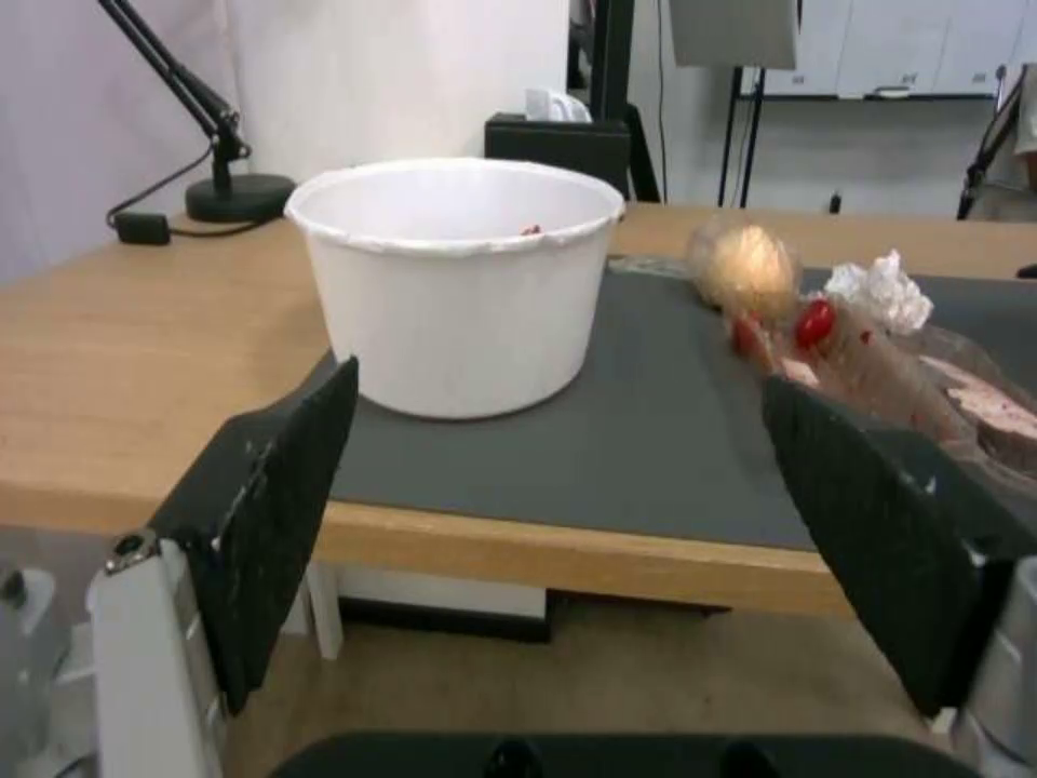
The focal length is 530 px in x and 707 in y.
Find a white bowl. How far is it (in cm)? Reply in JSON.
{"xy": [462, 311], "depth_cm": 31.0}
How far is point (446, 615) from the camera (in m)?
1.257
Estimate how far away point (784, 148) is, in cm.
283.9
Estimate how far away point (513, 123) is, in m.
0.722
